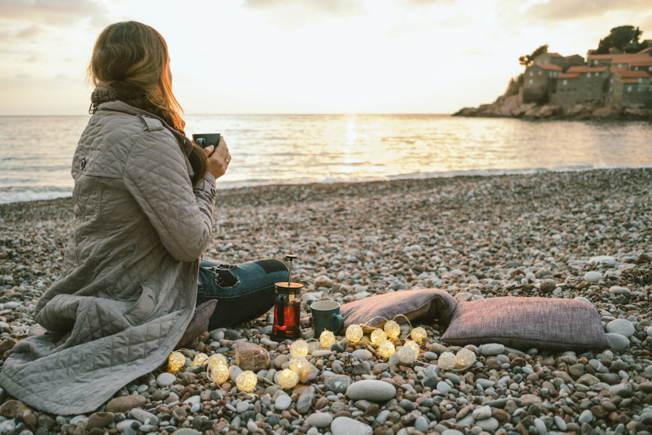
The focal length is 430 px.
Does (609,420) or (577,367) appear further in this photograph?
(577,367)

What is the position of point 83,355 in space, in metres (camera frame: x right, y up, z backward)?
(-1.42, -0.80, -2.50)

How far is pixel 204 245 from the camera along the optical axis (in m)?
2.67

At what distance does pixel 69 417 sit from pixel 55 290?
0.86 m

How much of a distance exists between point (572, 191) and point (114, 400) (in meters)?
12.2

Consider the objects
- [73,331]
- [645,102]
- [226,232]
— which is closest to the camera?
[73,331]

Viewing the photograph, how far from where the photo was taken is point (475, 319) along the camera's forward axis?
3.23 m

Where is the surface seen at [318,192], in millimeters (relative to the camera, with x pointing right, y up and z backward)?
(-241, 837, -14070)

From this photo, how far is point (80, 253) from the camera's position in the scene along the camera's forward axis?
268 cm

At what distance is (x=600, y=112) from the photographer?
240 ft

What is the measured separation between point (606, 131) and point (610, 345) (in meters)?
47.3

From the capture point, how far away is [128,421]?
7.55 feet

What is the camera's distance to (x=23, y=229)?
9.23 m

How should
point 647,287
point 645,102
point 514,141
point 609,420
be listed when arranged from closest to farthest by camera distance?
point 609,420
point 647,287
point 514,141
point 645,102

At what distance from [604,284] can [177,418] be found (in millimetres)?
3910

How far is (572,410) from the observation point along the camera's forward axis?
7.45 feet

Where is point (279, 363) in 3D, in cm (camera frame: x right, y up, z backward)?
(-33, -102, -298)

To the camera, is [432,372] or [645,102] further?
[645,102]

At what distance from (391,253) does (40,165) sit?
21.4 meters

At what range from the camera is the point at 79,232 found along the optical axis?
8.75 ft

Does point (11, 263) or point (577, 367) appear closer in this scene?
point (577, 367)

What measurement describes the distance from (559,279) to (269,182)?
13.8m

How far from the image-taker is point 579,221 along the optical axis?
7.85 metres
